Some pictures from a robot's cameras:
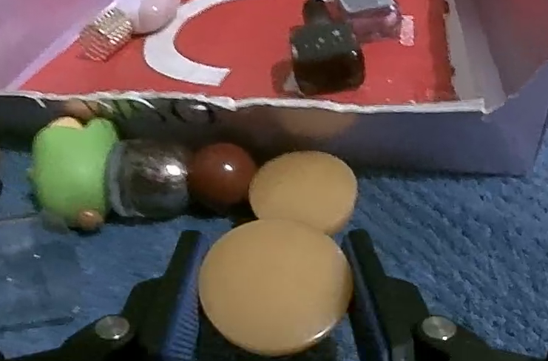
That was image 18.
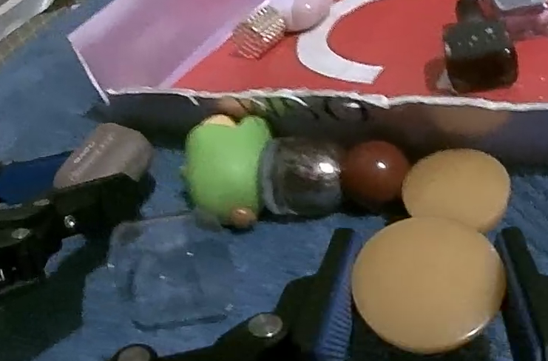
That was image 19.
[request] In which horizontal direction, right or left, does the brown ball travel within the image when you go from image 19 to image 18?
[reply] Left
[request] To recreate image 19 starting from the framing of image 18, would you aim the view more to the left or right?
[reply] Left
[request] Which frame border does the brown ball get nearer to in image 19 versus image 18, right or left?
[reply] Right
